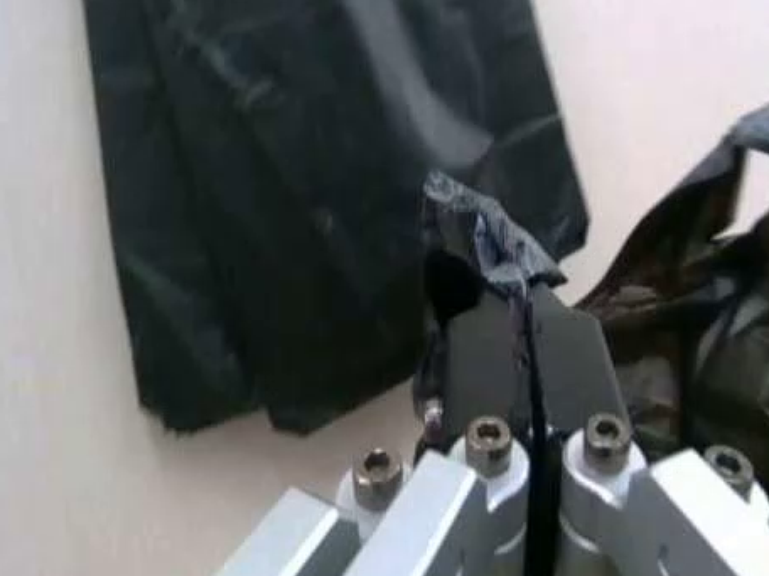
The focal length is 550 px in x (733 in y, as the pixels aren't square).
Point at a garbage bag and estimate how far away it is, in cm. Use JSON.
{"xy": [307, 49], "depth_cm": 35.8}
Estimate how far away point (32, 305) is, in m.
0.334
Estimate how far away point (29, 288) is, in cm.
33.3
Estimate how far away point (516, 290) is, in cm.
13.1
